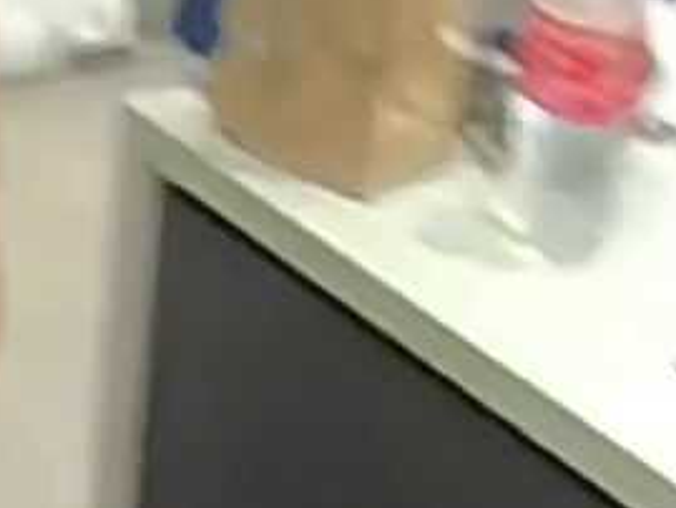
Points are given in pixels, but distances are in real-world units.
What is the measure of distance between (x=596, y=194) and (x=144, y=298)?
517mm

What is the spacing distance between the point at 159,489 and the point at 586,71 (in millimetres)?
618

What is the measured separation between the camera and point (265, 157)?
1.61 meters

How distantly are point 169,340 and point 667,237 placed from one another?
0.46 m

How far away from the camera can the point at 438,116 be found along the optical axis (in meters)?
1.56

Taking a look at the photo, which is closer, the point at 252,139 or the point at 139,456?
the point at 252,139

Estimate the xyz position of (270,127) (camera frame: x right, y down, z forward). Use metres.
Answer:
(-0.057, -0.107, 1.605)

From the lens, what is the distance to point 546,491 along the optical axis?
4.314ft

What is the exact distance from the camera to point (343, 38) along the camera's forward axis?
1501mm

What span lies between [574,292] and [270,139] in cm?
28.4

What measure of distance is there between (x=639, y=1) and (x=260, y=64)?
35.0 centimetres

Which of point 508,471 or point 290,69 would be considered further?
point 290,69

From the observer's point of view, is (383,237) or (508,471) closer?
(508,471)

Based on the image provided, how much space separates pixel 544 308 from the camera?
61.91 inches

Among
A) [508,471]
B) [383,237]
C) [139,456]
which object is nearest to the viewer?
[508,471]

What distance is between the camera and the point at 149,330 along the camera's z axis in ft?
5.80

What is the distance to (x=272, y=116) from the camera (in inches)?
63.04

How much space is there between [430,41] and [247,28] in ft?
0.53

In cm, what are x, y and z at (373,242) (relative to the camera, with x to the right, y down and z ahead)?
(2.8, -0.9, 152.3)

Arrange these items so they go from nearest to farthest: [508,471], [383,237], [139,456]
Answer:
[508,471] → [383,237] → [139,456]

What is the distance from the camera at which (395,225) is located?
1511 mm

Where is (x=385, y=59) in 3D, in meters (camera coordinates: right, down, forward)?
(0.038, -0.155, 1.516)

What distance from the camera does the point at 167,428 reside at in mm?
1769
